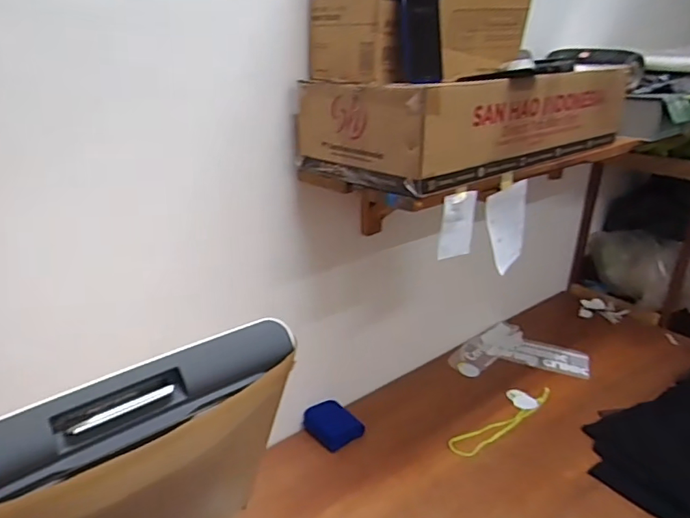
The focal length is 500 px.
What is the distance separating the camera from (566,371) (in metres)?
1.47

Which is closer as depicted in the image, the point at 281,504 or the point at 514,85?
the point at 514,85

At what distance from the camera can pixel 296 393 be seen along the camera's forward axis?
1214 millimetres

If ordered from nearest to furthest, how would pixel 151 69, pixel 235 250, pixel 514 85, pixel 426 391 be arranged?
pixel 151 69
pixel 514 85
pixel 235 250
pixel 426 391

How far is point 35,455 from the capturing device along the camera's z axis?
0.44 m

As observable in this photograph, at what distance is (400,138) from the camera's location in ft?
2.40

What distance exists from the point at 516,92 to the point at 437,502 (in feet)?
2.63

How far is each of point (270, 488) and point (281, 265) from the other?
46.5 centimetres

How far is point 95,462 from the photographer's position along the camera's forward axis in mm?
479

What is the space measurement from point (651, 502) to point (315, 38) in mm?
1141

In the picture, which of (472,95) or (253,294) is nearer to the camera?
(472,95)

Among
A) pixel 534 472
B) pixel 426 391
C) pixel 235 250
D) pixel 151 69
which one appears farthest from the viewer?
pixel 426 391

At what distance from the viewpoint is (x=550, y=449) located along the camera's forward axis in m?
1.20

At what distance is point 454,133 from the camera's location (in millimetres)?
754

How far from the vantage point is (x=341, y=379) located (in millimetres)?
1287

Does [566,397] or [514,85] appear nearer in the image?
[514,85]

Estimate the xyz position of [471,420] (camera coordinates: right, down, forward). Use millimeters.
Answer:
(306, 399, 1264)

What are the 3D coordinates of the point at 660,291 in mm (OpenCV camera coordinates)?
(986, 103, 1670)

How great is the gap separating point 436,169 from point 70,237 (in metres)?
0.59

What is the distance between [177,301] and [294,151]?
1.147 feet

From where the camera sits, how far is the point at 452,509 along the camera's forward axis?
1041 millimetres

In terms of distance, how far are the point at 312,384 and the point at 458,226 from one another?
60.0 cm

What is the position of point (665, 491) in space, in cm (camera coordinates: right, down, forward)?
(65.6, 48.0, 108.9)
